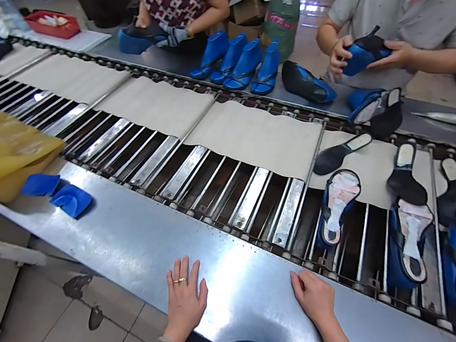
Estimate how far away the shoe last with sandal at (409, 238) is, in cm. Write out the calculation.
Edge pixels: (412, 204), (404, 289)
Actual span ≈ 23.7 cm
Apparent span = sqrt((412 - 404)^2 + (289 - 204)^2) = 85 px
Focal length ≈ 200 px
Distance from the camera = focal length * actual span / apparent span = 200 * 23.7 / 85 = 55.8 cm
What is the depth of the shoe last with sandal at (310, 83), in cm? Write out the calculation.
Edge pixels: (282, 67), (334, 99)
Actual span ≈ 27.6 cm
Apparent span = sqrt((334 - 282)^2 + (99 - 67)^2) = 61 px
Distance from the camera = focal length * actual span / apparent span = 200 * 27.6 / 61 = 90.5 cm
